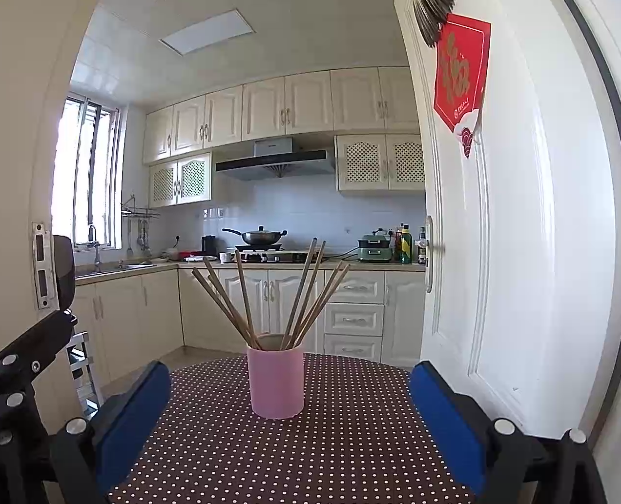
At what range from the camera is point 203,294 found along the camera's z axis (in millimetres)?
2228

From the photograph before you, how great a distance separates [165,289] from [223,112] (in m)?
1.532

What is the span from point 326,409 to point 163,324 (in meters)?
2.038

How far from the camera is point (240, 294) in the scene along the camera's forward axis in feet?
7.046

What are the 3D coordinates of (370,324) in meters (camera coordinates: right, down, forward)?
(0.400, 0.472, 1.939)

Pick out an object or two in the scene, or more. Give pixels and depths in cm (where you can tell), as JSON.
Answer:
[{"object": "cup", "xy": [277, 380], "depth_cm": 37.3}, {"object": "cloth", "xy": [291, 487], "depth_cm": 23.9}, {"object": "chopsticks", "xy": [298, 303]}]

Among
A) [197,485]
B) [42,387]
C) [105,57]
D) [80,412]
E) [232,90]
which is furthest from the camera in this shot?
[232,90]

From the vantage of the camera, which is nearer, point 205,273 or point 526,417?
point 526,417

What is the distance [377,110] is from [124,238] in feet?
7.691

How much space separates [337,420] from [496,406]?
315 mm

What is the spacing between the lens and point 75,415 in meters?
0.365

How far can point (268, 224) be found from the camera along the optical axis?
2.613 m

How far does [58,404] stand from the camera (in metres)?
0.330

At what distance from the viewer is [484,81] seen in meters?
0.458

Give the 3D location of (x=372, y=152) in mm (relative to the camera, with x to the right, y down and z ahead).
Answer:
(468, -741, 2143)

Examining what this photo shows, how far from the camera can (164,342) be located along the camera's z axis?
6.746 feet

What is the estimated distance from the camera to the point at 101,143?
2109 mm
